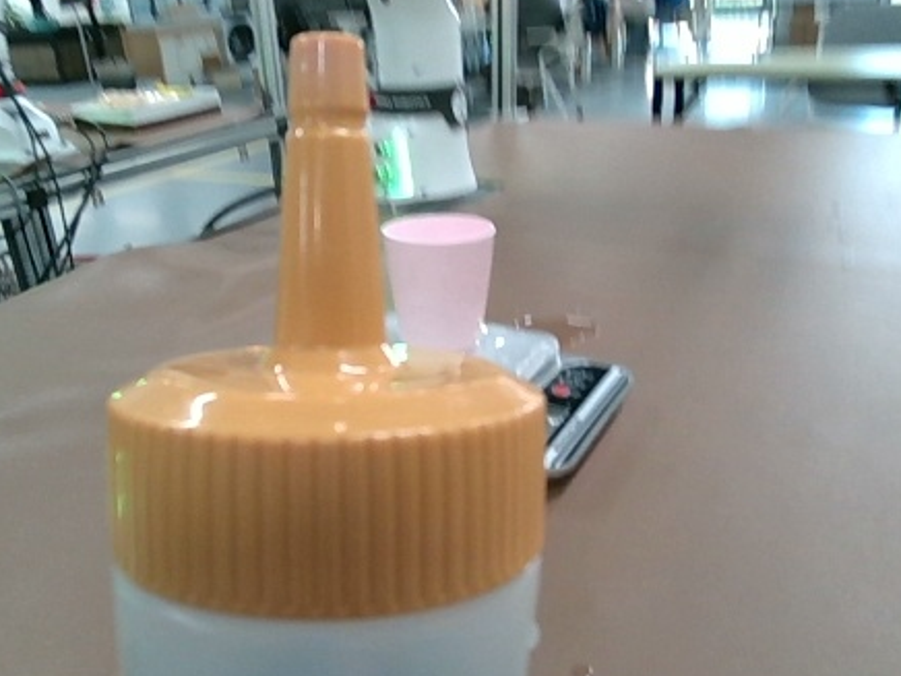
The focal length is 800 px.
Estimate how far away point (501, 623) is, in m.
0.091
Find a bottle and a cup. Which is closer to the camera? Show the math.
Bottle: pixel (331, 488), depth ≈ 7.4 cm
Cup: pixel (441, 255), depth ≈ 50.9 cm
Comparison: 7.4 < 50.9
Closer to the camera: bottle
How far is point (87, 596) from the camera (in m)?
0.404
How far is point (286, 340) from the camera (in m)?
0.095
